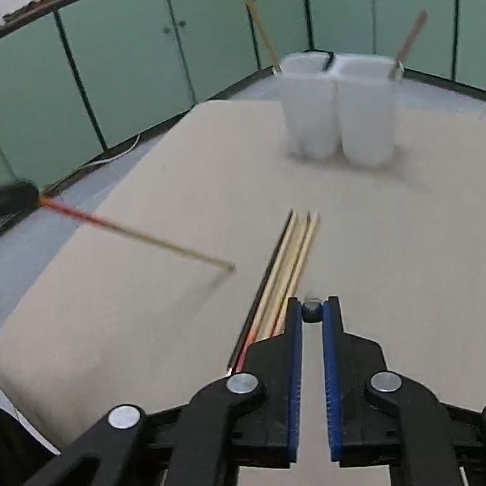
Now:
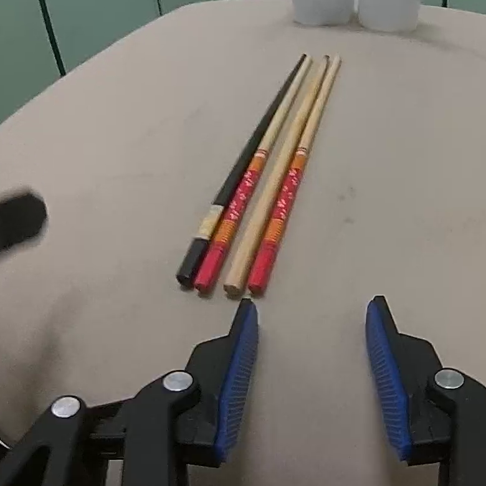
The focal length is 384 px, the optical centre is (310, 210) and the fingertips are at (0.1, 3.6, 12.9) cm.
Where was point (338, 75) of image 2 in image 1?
[316, 234]
